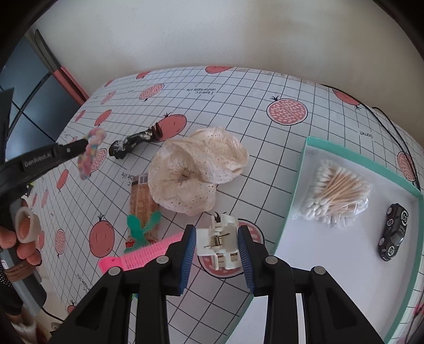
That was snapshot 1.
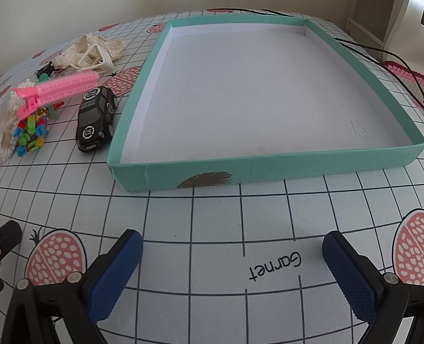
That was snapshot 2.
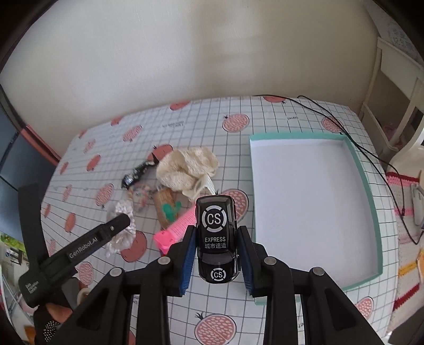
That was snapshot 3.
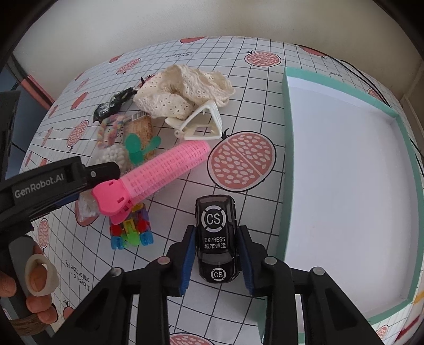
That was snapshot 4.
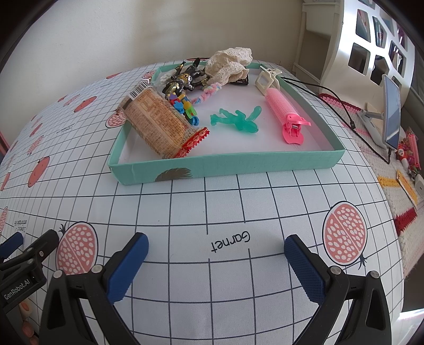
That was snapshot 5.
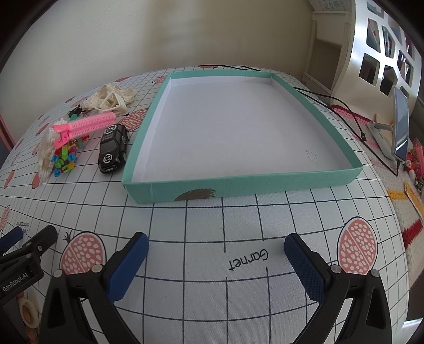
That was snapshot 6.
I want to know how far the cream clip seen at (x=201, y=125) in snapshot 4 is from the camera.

It's roughly 16.2 centimeters from the lens.

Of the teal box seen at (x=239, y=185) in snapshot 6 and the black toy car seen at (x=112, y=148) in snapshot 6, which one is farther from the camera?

My answer is the black toy car.

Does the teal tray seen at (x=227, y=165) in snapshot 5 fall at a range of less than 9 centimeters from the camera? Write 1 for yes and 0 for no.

0

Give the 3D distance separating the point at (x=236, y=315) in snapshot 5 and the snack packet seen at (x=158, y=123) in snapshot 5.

They're about 16.2 centimeters apart.

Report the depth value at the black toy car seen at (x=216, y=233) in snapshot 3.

Estimated at 10.6 centimeters.

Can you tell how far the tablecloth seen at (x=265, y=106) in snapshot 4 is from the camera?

17.5 centimeters.

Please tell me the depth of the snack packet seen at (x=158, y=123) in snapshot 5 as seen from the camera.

I'd estimate 12.7 centimeters.

